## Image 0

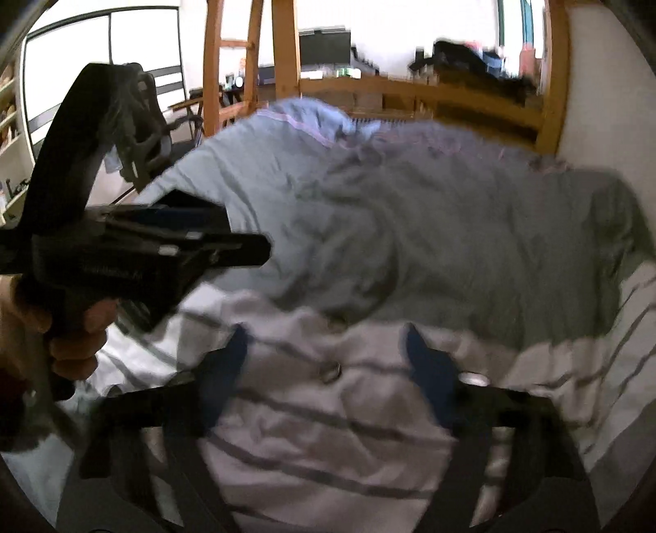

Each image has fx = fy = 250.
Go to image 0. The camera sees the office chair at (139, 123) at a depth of 96.8 cm.
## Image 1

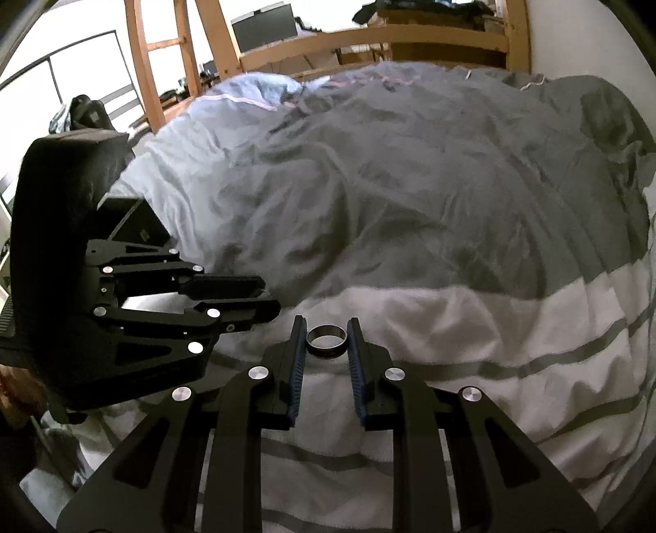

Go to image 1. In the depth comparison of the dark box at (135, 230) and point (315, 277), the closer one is point (315, 277).
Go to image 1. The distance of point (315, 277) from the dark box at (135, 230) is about 20.5 cm.
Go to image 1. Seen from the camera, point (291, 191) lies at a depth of 23.8 cm.
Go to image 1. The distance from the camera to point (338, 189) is 22.0 cm.
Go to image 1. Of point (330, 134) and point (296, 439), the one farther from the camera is point (330, 134).
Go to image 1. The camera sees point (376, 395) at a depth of 7.2 cm.
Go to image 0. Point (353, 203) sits 37.2 cm from the camera.
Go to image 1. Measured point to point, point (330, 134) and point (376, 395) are 30.7 cm apart.
